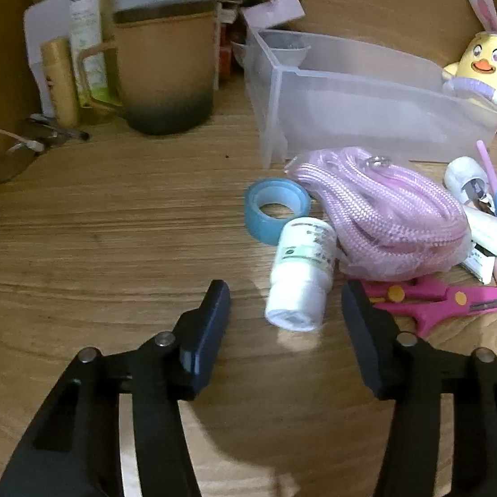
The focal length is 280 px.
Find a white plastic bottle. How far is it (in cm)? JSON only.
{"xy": [303, 273], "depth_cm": 11.5}
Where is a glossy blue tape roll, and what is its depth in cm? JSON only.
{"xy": [277, 209], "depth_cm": 17.6}
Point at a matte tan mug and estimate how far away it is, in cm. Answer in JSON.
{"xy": [166, 71], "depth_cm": 17.4}
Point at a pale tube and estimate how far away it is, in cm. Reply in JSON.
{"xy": [495, 237], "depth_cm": 14.6}
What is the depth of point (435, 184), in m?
0.149
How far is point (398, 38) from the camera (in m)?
0.363
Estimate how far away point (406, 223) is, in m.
0.121
